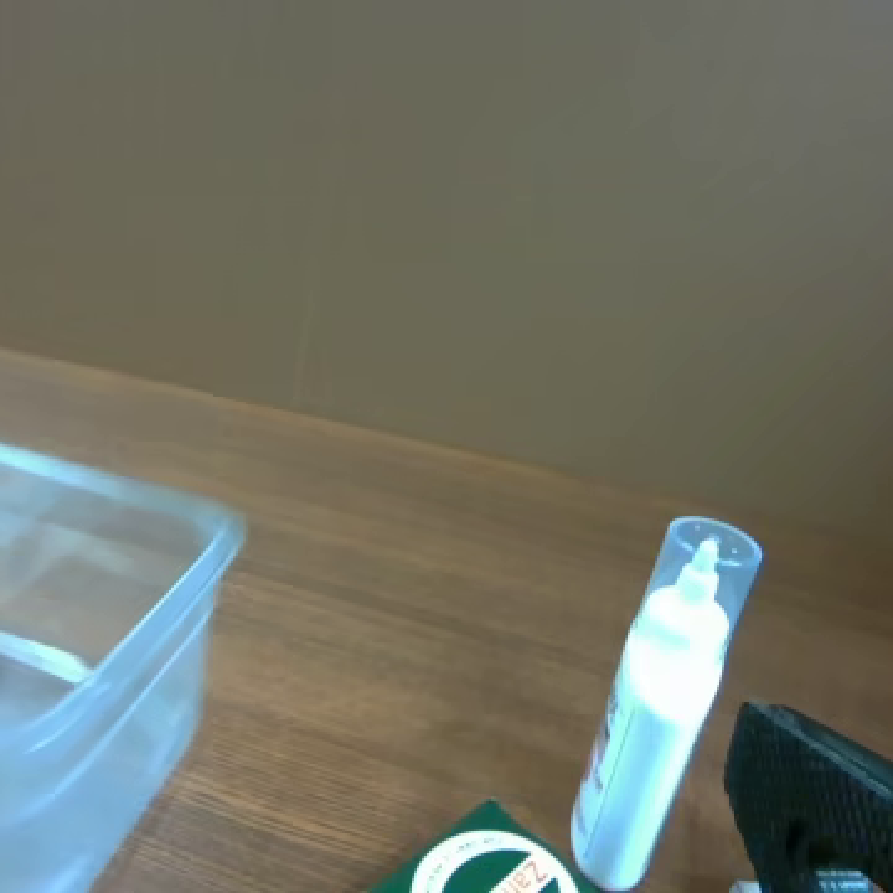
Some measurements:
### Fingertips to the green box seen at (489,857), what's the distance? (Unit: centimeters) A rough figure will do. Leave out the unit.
21

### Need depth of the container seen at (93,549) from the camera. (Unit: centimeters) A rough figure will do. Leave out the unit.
33

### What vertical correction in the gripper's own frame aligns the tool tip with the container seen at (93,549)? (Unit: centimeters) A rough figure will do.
11 down

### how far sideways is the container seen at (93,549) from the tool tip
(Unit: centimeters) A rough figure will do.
11 left

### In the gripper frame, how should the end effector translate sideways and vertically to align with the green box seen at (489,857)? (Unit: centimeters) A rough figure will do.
4 right / 17 down

